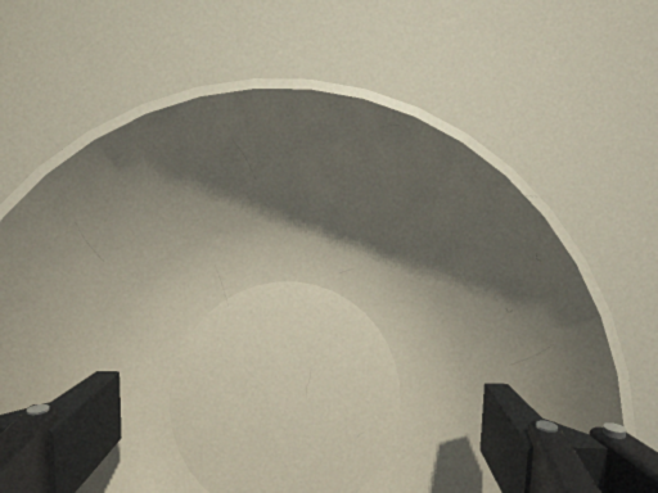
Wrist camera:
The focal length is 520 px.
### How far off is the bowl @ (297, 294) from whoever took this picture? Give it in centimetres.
18 cm

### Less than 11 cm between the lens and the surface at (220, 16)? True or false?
false

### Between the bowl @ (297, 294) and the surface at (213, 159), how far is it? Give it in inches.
2 in

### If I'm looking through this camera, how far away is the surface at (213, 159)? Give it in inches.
6 in

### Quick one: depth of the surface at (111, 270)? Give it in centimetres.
16 cm

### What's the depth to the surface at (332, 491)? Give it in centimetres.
17 cm

